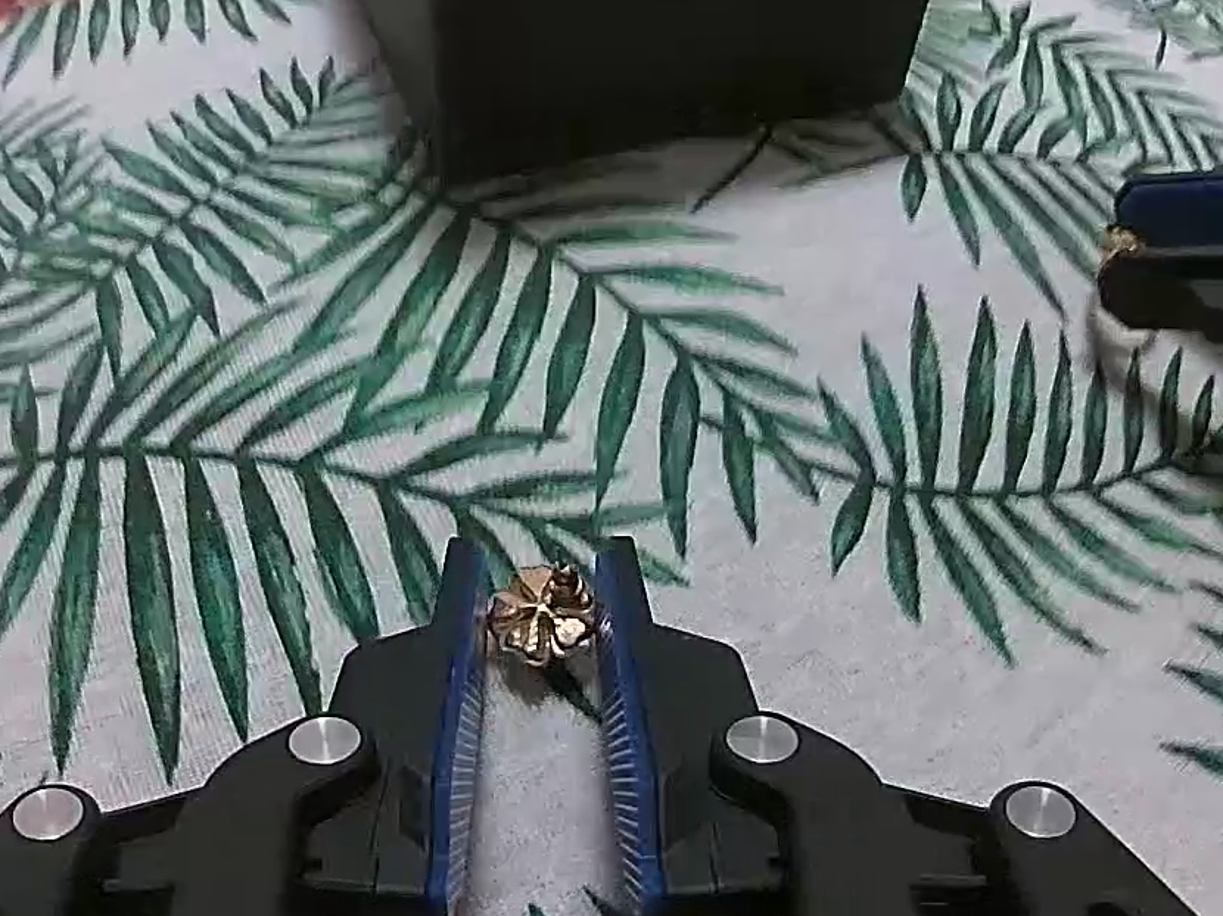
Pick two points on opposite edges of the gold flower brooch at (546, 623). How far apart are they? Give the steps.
Actual size ≈ 1.5 cm
Endpoints: (514, 576), (569, 657)
Apparent size = √((569 − 514)² + (657 − 576)²) = 98 px
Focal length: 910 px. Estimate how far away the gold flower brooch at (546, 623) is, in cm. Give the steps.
Distance = focal length × actual size / apparent size = 910 × 1.5 / 98 = 13.9 cm
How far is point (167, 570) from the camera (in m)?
0.136
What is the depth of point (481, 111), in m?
0.183
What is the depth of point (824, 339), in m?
0.171
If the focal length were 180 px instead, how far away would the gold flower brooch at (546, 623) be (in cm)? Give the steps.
Distance = focal length × actual size / apparent size = 180 × 1.5 / 98 = 2.8 cm
